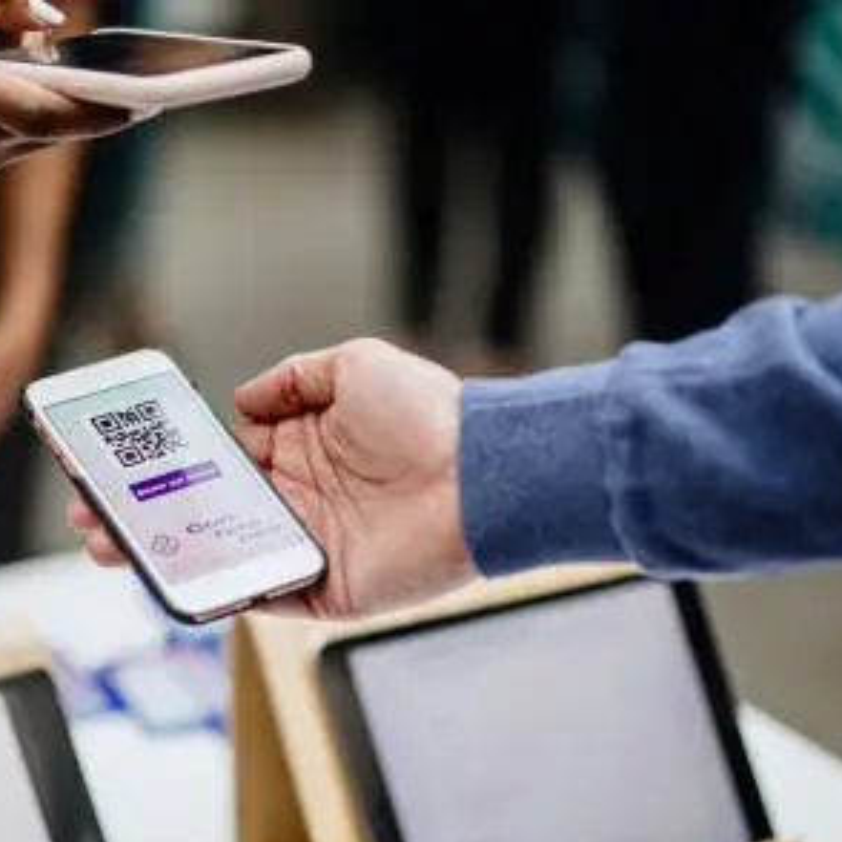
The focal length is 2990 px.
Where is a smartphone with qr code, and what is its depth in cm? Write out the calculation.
Pixel: (173, 488)
Edges: (64, 373), (279, 597)
Span in the image = √((279 - 64)² + (597 - 373)²) = 310 px
Actual span ≈ 13.6 cm
Depth = focal length · actual span / span in the image = 2990 · 13.6 / 310 = 131.2 cm
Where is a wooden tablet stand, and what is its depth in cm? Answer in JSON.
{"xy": [336, 831], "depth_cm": 145.4}
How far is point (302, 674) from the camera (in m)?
1.465
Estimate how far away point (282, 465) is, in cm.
136.9
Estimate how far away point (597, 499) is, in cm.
125.5
